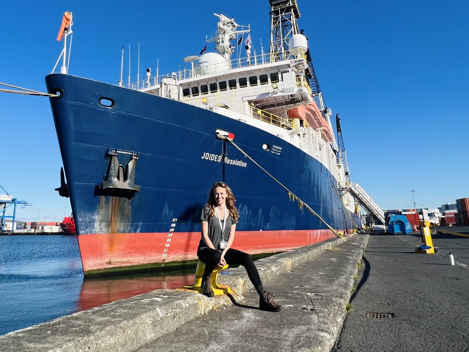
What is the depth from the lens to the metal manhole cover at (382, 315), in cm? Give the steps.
Edges: (366, 315), (395, 315)
Real size across the line of sight ~ 29.9 cm
Apparent size = 395 - 366 = 29 px
Focal length ~ 320 px
Distance from the camera = focal length * real size / apparent size = 320 * 29.9 / 29 = 329.9 cm
